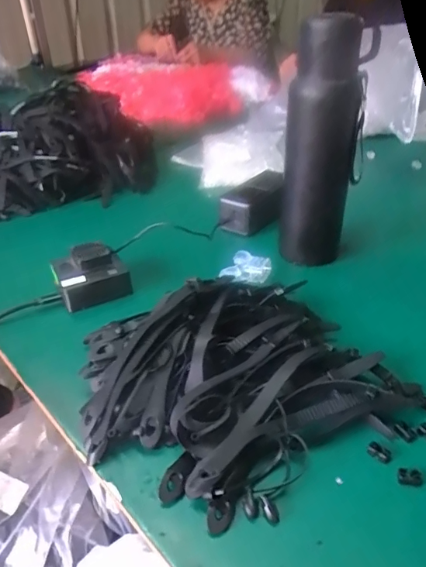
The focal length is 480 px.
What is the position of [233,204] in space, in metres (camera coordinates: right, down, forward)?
(0.028, -0.109, 0.669)

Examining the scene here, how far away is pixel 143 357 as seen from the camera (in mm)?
400

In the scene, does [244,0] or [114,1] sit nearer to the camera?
[244,0]

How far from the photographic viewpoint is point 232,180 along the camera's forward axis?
0.826m

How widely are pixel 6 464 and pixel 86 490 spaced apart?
17.3 cm

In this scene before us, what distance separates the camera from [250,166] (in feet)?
2.701

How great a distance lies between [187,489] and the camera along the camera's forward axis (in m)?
0.340

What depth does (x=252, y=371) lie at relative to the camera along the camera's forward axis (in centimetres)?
41.2

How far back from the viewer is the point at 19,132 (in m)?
0.796

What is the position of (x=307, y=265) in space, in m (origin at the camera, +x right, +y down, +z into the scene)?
(0.120, -0.023, 0.609)

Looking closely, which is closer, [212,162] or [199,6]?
[212,162]

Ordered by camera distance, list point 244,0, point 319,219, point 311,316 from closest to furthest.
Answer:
point 311,316, point 319,219, point 244,0

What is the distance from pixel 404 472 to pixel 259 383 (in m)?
0.127

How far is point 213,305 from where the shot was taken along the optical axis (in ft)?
1.485

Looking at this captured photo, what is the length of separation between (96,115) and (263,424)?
68.9cm

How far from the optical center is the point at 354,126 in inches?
20.71

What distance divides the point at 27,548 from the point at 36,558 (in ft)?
0.089

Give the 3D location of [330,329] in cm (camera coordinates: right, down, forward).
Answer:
(12.1, 4.8, 49.7)

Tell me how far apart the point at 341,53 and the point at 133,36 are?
2.149m

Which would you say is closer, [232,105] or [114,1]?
[232,105]

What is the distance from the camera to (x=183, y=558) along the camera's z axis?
309mm

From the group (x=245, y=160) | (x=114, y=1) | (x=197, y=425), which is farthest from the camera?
(x=114, y=1)

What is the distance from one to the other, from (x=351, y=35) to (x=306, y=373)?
327 mm
